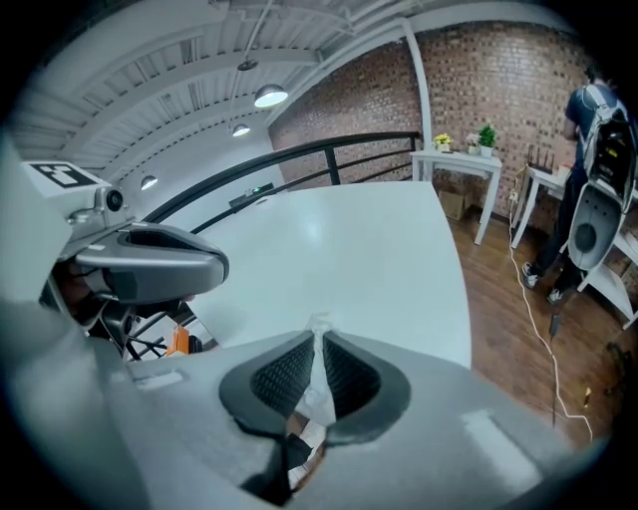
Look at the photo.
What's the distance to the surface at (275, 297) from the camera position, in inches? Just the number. 7.6
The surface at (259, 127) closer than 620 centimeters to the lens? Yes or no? Yes.
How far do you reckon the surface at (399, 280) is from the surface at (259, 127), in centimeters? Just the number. 609.9
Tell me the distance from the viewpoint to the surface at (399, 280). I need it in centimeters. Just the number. 16.5
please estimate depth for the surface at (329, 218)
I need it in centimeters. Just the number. 34.1
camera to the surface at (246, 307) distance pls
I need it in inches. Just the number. 7.6
